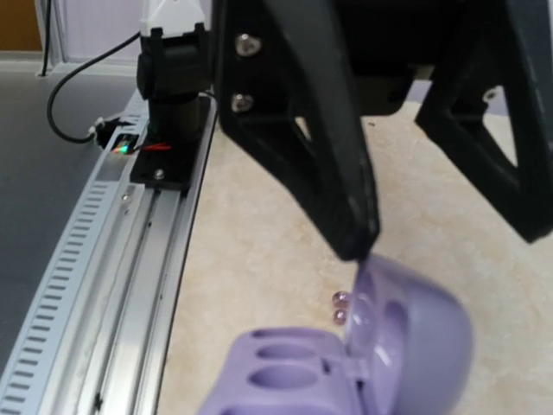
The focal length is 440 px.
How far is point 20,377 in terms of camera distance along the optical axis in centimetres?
31.1

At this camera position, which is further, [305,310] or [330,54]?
[305,310]

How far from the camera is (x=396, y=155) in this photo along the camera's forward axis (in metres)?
0.59

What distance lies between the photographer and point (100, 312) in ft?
1.20

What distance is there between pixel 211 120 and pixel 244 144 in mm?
467

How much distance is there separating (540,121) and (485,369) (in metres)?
0.33

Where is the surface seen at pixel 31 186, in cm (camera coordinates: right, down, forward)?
(-27.8, -2.5, 47.2)

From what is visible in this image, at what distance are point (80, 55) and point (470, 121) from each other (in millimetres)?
734

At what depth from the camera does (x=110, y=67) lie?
0.69 m

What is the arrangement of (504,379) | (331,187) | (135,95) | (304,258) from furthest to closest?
(135,95), (304,258), (504,379), (331,187)

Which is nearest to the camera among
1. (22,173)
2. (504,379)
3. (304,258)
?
(504,379)

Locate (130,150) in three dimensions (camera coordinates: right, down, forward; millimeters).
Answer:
(-178, -73, 540)

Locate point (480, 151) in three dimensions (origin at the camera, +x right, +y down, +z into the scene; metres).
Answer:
(0.067, -0.018, 0.132)

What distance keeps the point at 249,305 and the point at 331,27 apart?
324mm

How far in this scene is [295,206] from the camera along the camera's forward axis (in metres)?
0.49

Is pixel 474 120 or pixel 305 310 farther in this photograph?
pixel 305 310

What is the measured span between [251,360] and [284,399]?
19 millimetres

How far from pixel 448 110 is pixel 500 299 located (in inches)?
13.69

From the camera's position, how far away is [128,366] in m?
0.33

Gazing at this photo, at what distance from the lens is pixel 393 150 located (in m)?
0.59

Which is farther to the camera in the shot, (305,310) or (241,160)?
(241,160)

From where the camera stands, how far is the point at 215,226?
45.7 cm

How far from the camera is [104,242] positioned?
16.64 inches
